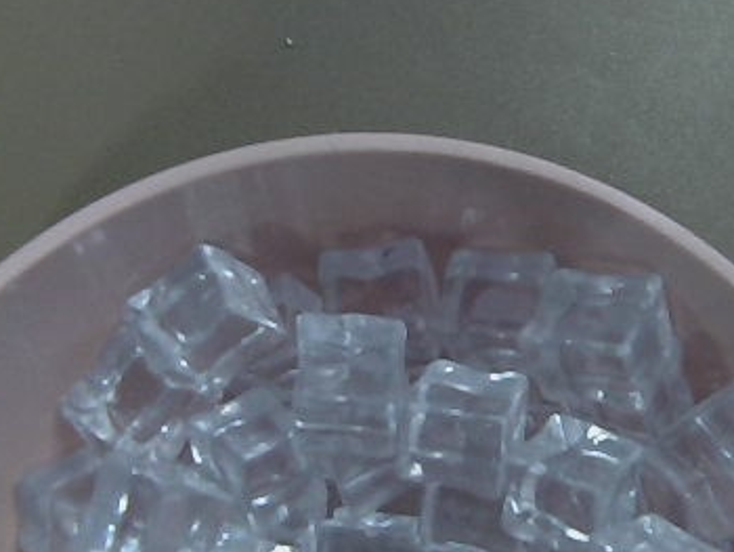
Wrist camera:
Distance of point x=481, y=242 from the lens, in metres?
Around 0.206 m.
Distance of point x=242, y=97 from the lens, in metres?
Around 0.280 m.
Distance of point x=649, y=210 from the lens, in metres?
Around 0.175 m.
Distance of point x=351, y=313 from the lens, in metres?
Around 0.202 m.
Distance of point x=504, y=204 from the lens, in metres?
Around 0.189 m.
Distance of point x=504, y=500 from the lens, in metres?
Around 0.205 m.
